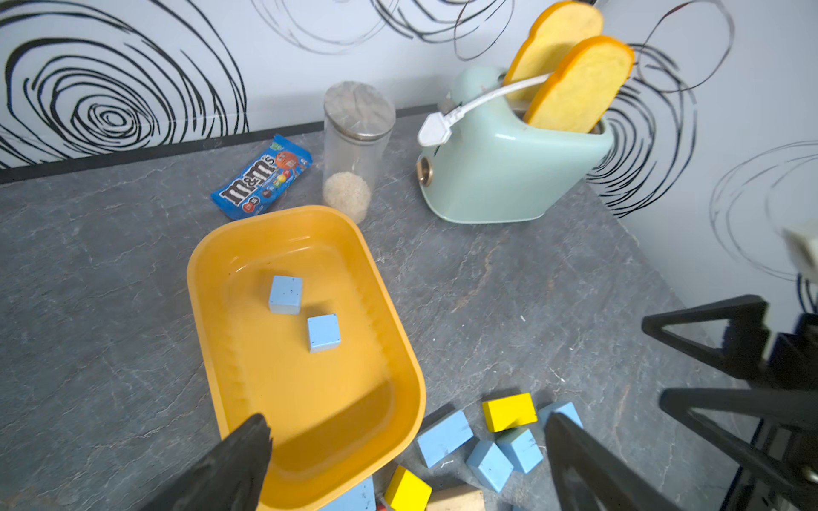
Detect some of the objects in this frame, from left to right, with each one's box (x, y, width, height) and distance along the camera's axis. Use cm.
yellow plastic tray: [187, 206, 239, 305]; 29.2 cm
blue candy packet: [211, 135, 101, 85]; 37.2 cm
blue block: [268, 276, 34, 39]; 29.6 cm
blue block: [308, 314, 33, 39]; 29.4 cm
clear jar: [322, 81, 73, 142]; 26.5 cm
blue block: [417, 410, 56, 58]; 30.1 cm
light green toaster: [417, 66, 197, 158]; 33.7 cm
blue block: [467, 440, 46, 53]; 29.0 cm
yellow block: [482, 393, 56, 40]; 33.2 cm
blue block: [496, 427, 48, 47]; 30.8 cm
toy bread slice: [504, 1, 99, 100]; 30.8 cm
toy bread slice: [524, 36, 110, 97]; 31.6 cm

